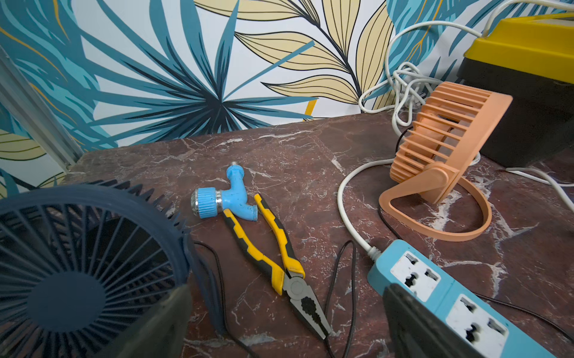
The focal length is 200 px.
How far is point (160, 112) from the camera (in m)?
0.41
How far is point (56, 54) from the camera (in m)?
0.33
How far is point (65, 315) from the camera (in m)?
0.12
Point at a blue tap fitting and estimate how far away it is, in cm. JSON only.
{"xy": [230, 198], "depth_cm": 26.8}
